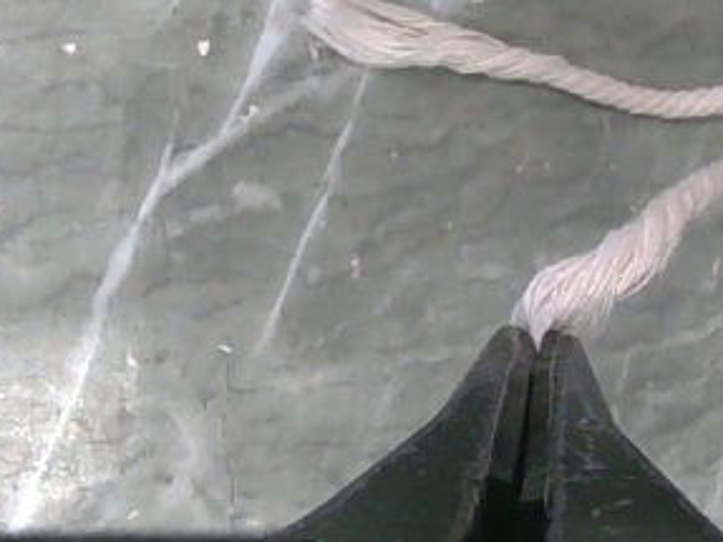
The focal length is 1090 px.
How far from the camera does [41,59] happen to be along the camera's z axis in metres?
0.209

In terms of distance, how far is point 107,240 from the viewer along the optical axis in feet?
0.712

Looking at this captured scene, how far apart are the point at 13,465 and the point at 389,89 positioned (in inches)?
3.97

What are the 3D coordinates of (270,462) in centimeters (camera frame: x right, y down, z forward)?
(-1.7, 3.8, 22.8)

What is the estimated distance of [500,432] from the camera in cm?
10.3

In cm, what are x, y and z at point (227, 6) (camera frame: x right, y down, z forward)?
(-2.4, -4.9, 20.9)

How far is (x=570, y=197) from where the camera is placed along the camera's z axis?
0.720ft

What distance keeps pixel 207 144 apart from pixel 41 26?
0.035 meters

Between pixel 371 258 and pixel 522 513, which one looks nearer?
pixel 522 513

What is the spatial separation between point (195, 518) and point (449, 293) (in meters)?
0.067

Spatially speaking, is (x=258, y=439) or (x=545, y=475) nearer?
(x=545, y=475)

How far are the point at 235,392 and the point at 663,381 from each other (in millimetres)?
89

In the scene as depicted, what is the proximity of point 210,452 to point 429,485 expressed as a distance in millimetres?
141

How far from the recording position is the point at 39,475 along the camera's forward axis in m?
0.226

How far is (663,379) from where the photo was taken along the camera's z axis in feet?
0.752

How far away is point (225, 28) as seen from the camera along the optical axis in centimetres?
21.0

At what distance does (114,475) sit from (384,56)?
9.7 cm

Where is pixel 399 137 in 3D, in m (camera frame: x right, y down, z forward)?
(0.008, -0.026, 0.215)

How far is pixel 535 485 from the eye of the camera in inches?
3.58

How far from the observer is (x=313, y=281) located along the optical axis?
221mm

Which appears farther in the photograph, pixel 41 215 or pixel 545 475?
pixel 41 215
